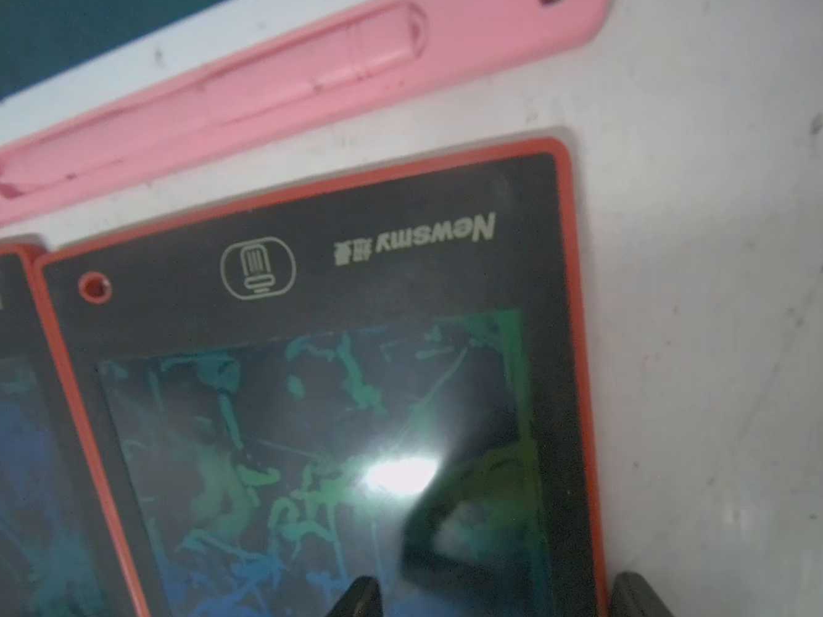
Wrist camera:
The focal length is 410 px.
**how much to nudge the hand left or right for the tablet seen at (322, 358)
Give it in inches. Reply in plain English.**
The left-right offset of the tablet seen at (322, 358) with respect to the end effector is 1.2 inches left.

**how much further does the gripper need to advance to be level with the tablet seen at (322, 358)
Give it in inches. Reply in plain English.**
Projected onto the approach axis, the distance from the fingertips to the tablet seen at (322, 358) comes to 0.8 inches.

